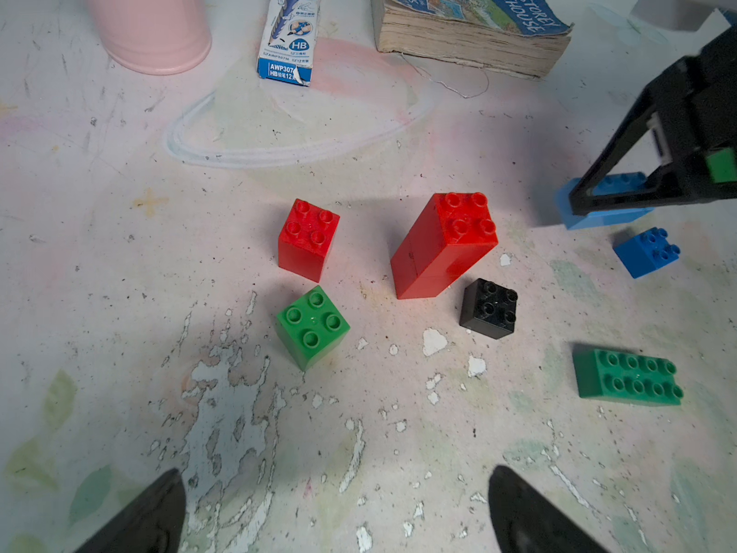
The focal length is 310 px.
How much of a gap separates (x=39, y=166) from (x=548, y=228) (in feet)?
1.370

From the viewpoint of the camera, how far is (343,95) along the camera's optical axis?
30.7 cm

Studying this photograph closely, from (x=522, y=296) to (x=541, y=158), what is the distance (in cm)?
15.1

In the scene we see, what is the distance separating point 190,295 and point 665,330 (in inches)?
15.28

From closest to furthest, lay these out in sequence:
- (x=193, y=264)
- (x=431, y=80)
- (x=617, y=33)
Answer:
1. (x=193, y=264)
2. (x=431, y=80)
3. (x=617, y=33)

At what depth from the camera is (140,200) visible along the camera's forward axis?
21.9 cm

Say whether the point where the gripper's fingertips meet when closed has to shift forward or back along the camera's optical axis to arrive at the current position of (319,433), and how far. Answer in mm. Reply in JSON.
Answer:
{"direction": "forward", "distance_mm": 98}

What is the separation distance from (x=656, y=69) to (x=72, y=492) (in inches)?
27.78

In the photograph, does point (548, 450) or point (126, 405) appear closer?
point (126, 405)

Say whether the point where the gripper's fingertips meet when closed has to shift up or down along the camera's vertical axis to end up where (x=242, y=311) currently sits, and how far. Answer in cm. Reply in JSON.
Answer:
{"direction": "up", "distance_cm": 3.3}

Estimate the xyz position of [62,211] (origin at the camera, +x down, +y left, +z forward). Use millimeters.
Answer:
(-44, 218, 202)

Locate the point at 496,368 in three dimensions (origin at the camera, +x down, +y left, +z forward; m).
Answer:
(0.065, -0.093, 0.238)

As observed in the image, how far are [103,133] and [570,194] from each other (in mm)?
353

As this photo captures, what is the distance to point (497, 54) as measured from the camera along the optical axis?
1.178ft

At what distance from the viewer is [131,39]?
0.788 ft

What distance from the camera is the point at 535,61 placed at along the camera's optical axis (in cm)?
36.9

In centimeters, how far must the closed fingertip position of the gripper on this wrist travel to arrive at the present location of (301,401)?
11.1

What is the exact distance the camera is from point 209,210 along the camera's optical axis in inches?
9.00

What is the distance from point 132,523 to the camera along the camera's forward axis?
6.2 centimetres

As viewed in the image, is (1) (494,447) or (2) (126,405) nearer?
(2) (126,405)

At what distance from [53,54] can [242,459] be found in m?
0.347

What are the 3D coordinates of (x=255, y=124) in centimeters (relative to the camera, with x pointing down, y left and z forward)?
(-12.3, 10.0, 26.9)

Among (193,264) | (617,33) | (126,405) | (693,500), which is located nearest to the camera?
(126,405)

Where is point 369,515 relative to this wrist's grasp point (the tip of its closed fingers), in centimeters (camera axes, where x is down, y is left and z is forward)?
(7.9, -1.0, 8.9)

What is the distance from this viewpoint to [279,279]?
222 mm

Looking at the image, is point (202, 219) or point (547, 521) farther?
point (202, 219)

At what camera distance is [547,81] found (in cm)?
39.1
